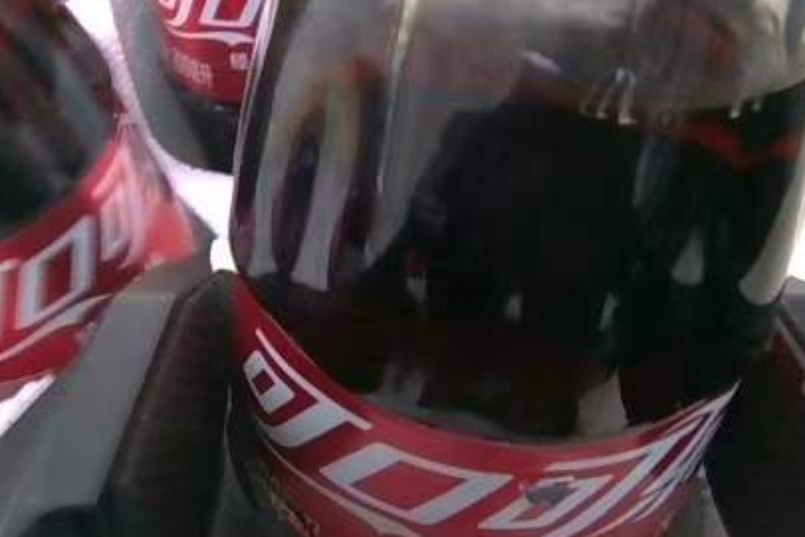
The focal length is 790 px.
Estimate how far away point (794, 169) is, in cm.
5.8
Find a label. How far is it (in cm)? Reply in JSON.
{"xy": [459, 526], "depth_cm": 6.3}
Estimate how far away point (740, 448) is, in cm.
7.4
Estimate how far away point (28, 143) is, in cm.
8.8
